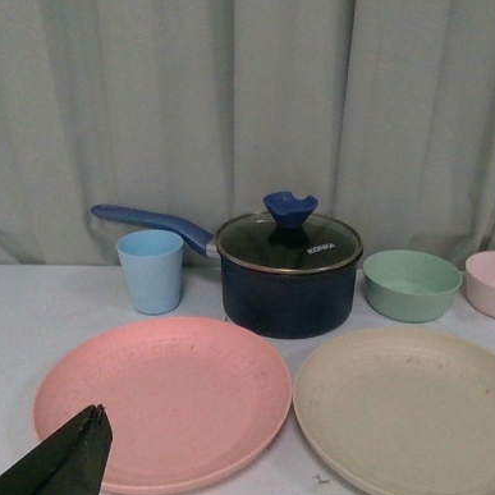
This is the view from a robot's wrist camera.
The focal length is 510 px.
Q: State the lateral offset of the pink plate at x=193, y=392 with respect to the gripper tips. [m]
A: Just about 0.072 m left.
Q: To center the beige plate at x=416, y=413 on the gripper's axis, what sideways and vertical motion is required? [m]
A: Move 0.133 m right and 0.249 m down.
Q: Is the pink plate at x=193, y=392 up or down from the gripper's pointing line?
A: The gripper should go down.
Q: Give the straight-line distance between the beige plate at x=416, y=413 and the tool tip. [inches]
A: 15.5 in, roughly.
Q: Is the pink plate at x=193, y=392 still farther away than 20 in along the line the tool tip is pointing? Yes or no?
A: No
